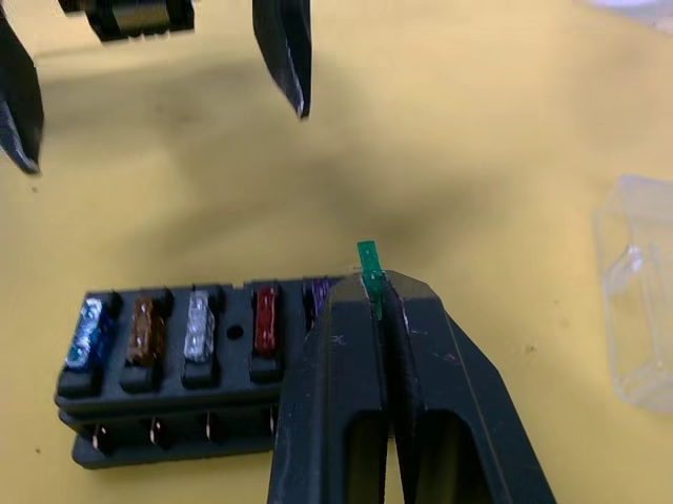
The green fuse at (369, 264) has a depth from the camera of 0.108 m.
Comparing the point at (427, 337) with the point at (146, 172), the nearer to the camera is the point at (427, 337).
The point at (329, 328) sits 0.070 m from the camera.
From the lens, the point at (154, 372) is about 0.104 m away.
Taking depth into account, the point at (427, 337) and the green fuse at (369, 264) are 0.041 m apart.
